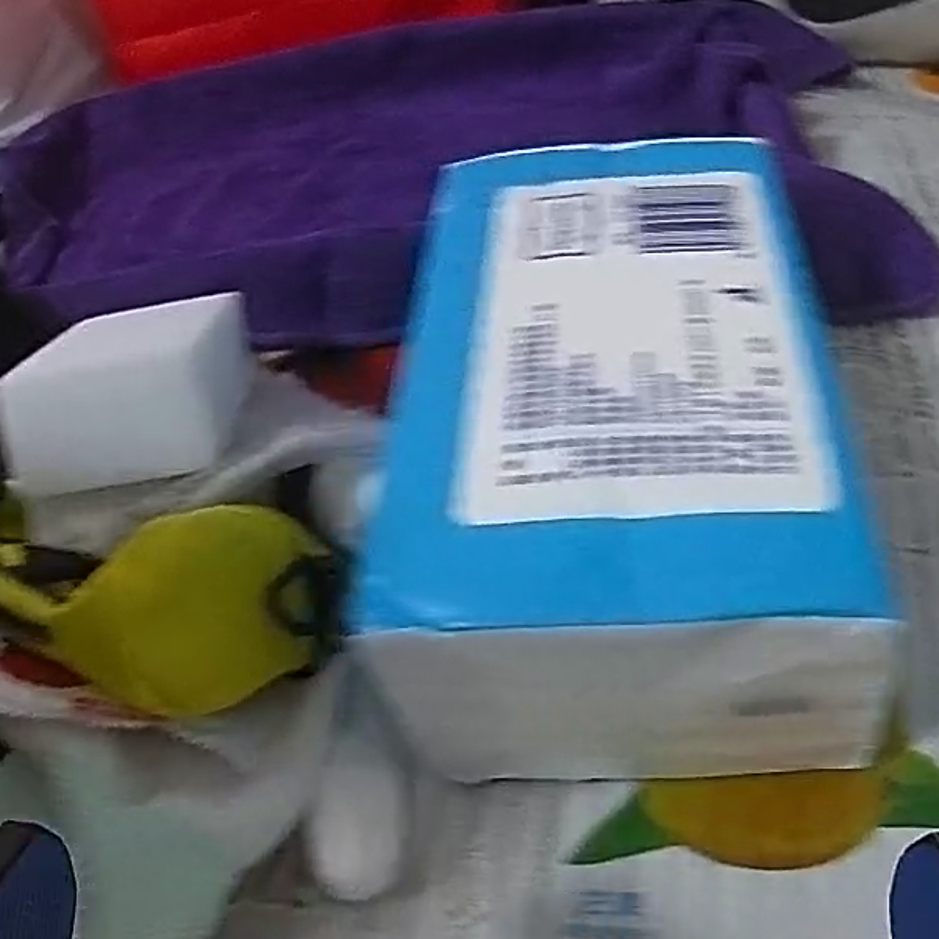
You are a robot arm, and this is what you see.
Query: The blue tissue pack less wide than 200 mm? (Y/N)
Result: Y.
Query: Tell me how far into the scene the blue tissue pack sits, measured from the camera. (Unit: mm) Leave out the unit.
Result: 153
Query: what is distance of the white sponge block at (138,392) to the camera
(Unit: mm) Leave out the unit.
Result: 202
